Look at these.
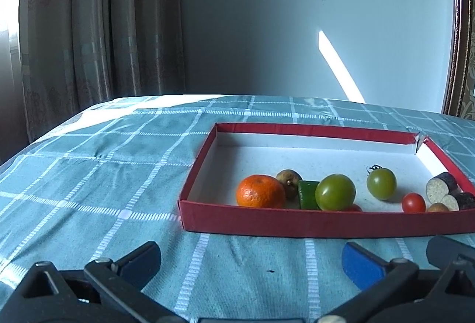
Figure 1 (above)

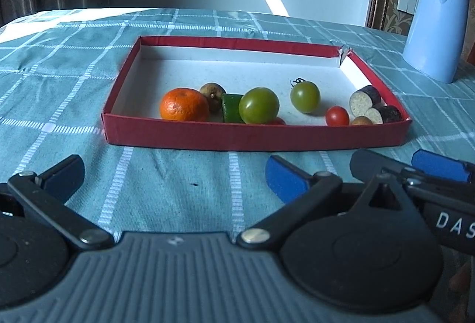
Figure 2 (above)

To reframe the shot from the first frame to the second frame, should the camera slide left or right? Right
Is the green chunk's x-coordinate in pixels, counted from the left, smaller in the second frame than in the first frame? Yes
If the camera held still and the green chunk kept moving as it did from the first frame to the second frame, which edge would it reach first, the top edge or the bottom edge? The top edge
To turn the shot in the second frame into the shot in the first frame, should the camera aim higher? Yes
